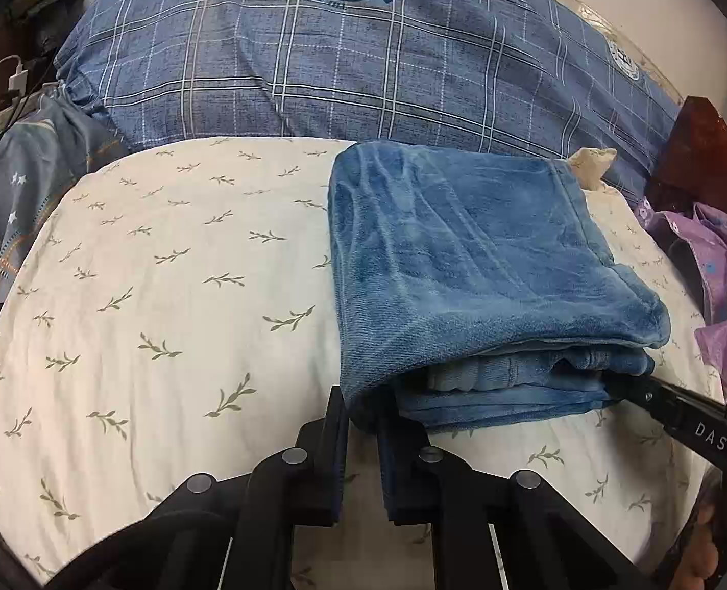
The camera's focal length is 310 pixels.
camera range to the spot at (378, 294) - 11.9 centimeters
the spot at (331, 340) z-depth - 18.0 centimeters
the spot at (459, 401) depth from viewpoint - 13.8 centimeters
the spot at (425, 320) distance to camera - 10.1 centimeters
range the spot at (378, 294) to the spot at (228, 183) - 25.0 centimeters
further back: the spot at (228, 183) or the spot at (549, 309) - the spot at (228, 183)
